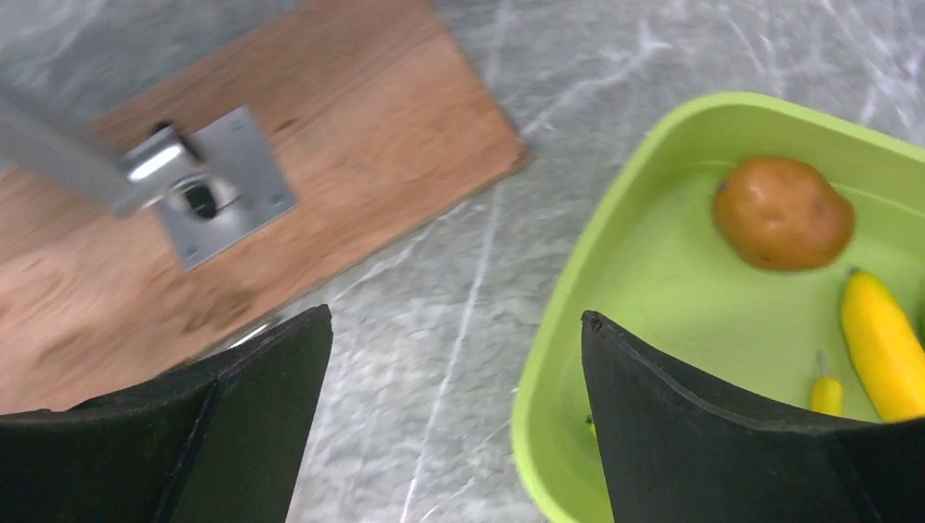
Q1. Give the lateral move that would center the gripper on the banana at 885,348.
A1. 26.2 cm to the right

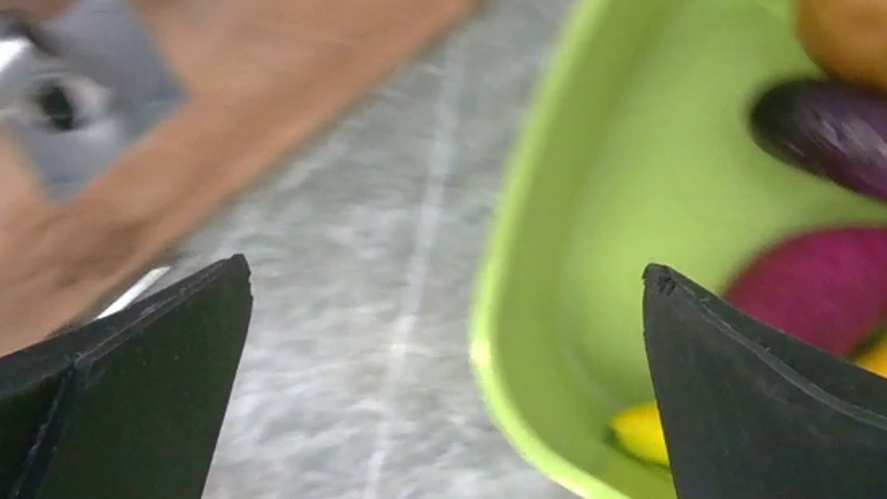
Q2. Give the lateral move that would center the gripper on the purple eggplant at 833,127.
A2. 15.9 cm to the right

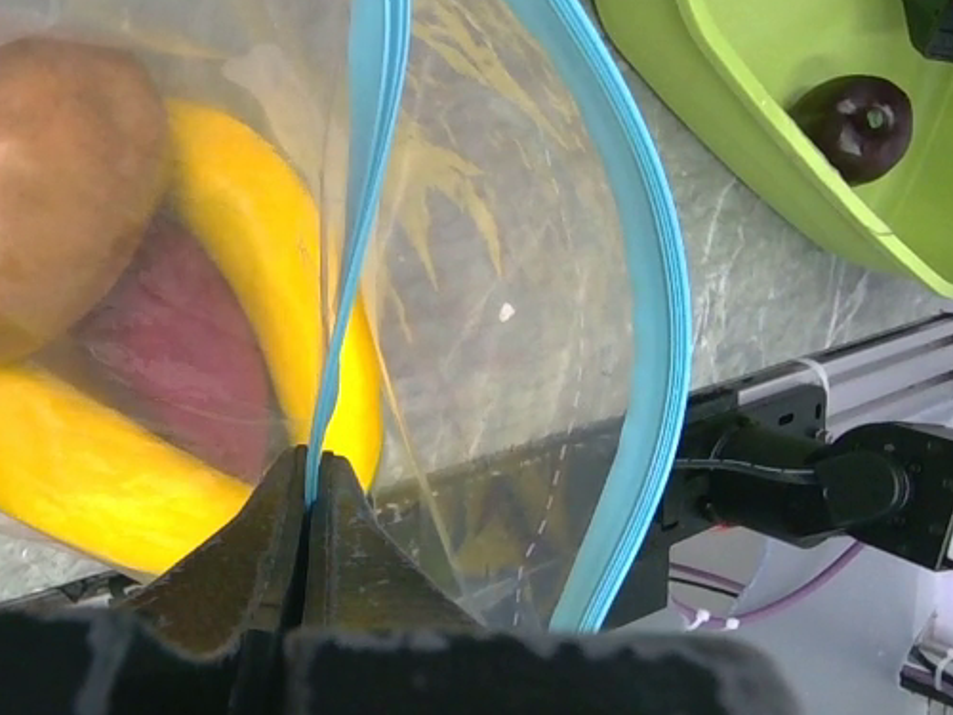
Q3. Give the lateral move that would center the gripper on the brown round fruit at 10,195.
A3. 7.6 cm to the left

